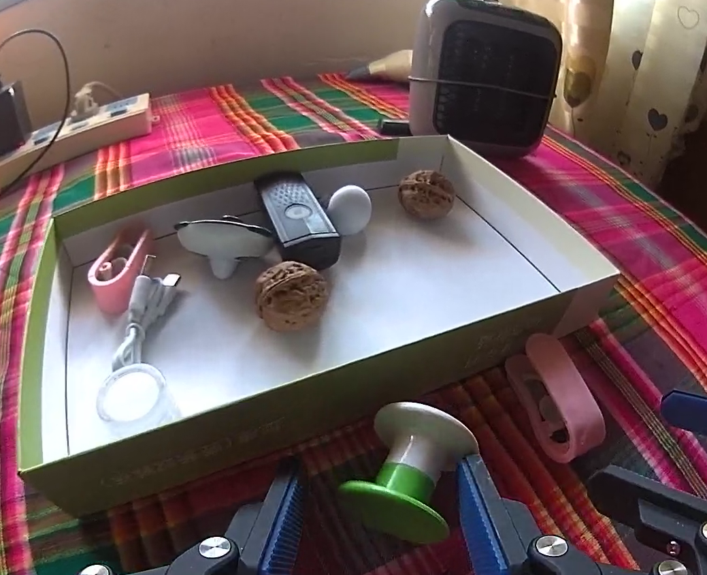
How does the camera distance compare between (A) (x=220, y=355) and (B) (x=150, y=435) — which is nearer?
(B) (x=150, y=435)

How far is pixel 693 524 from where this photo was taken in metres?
0.073

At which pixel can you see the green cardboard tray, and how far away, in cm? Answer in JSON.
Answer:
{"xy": [175, 461], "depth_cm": 10.6}

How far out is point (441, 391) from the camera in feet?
0.497

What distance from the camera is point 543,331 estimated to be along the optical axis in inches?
6.29

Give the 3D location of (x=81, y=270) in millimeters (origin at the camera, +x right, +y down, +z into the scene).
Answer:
(-146, -15, 192)

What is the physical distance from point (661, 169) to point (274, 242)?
0.951 metres

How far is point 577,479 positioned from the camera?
0.412ft

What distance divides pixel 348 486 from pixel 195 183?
0.170m

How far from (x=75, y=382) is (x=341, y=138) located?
0.836 feet

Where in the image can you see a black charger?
(6, 118)

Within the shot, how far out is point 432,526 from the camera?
9.6cm

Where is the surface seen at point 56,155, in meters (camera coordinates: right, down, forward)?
(-0.275, -0.135, 0.307)

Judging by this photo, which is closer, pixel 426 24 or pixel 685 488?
pixel 685 488

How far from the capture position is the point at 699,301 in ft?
0.715

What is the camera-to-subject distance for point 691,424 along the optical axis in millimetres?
127

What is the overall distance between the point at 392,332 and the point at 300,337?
38 millimetres

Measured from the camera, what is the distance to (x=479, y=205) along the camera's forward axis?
245mm
